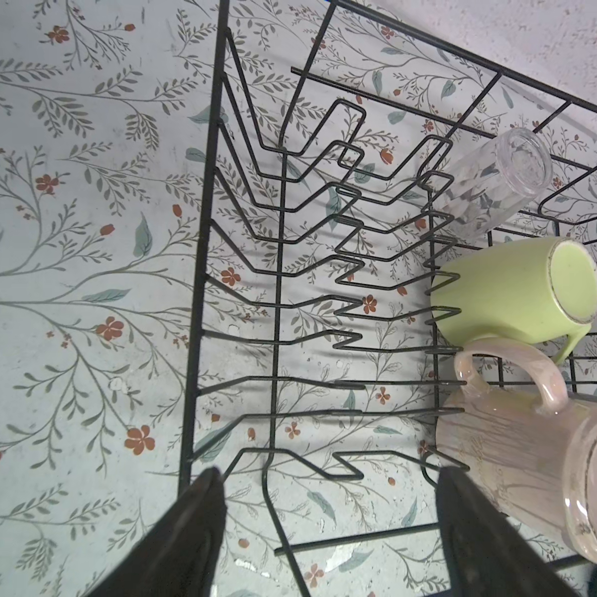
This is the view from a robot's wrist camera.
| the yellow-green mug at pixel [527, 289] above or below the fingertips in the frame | above |
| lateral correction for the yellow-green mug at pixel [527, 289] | right |
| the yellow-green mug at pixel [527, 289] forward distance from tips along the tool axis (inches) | 6 |
